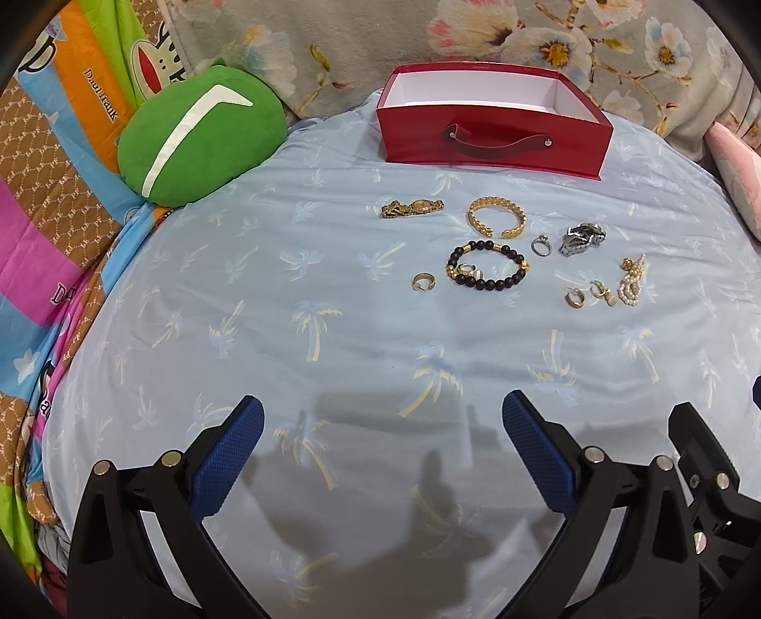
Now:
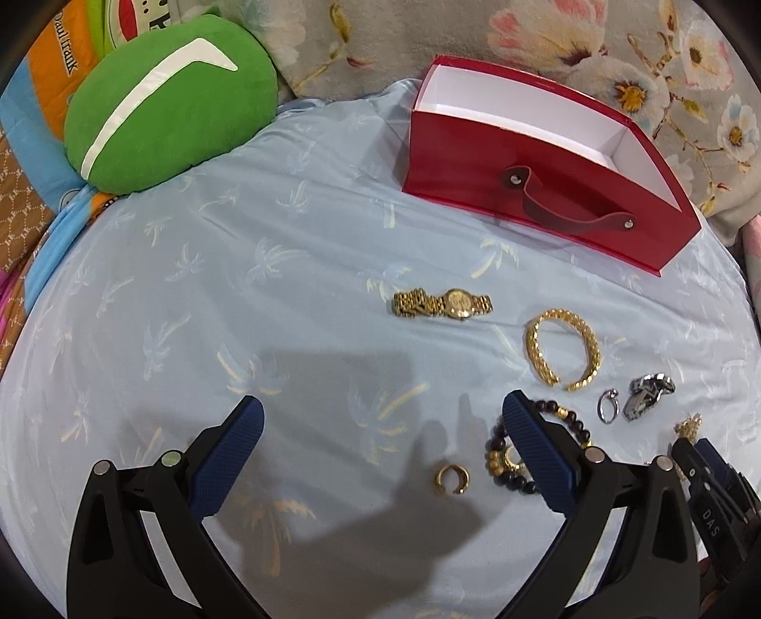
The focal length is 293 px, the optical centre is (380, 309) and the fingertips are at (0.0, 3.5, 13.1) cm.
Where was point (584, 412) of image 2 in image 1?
[519, 248]
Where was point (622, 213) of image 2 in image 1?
[537, 135]
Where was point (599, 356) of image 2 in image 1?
[527, 219]
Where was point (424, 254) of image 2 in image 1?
[400, 189]
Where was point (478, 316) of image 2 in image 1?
[435, 211]
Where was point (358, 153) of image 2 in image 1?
[352, 147]
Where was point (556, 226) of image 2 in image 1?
[489, 157]
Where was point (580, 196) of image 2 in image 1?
[503, 134]
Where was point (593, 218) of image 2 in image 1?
[509, 143]
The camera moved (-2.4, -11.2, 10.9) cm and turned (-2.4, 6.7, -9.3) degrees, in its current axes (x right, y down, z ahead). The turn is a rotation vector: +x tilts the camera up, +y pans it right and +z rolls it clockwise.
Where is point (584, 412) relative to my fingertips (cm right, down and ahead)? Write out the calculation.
In image 1: (519, 248)
Lens distortion: too large to triangulate
Depth by eye ≈ 14.5 cm
Right of the camera ≈ 13.0 cm
Down from the camera ≈ 6.6 cm
Offset = (right, down, depth) - fingertips = (13.0, 6.6, 14.5) - (0.0, 3.5, 13.1) = (13.0, 3.1, 1.4) cm
Would closing now pinch that exact spot? no
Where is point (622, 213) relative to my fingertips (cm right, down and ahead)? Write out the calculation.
In image 1: (537, 135)
Lens distortion: too large to triangulate
Depth by eye ≈ 18.8 cm
Right of the camera ≈ 22.1 cm
Down from the camera ≈ -8.7 cm
Offset = (right, down, depth) - fingertips = (22.1, -8.7, 18.8) - (0.0, 3.5, 13.1) = (22.1, -12.2, 5.7) cm
Would closing now pinch that exact spot? no
